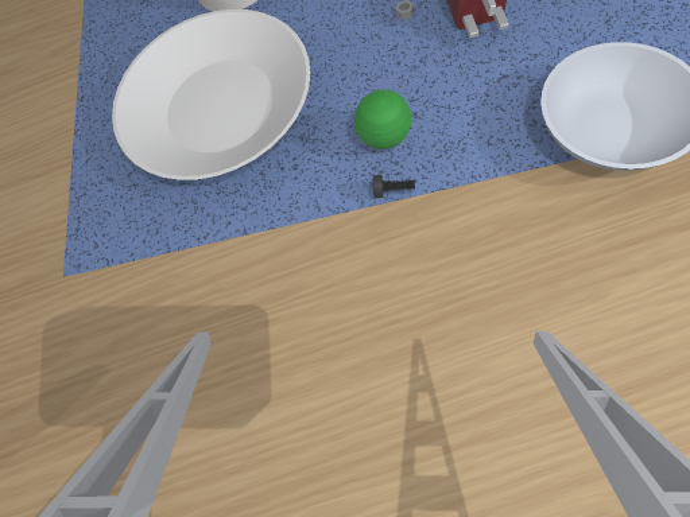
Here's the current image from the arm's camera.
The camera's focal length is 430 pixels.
depth reading for the bowl seen at (620, 105) - 0.289 m.
nearest to cam (the ball seen at (383, 119)|the nut seen at (404, 10)) - The ball.
true distance the ball seen at (383, 119) to the bowl seen at (620, 105) - 0.160 m.
depth difference (point (61, 210) farther than the bolt seen at (390, 186)) - 0.051 m.
the plate seen at (210, 94) depth from viewpoint - 0.352 m.
point (212, 195) observed depth - 0.323 m.
point (669, 138) z distance from camera - 0.269 m.
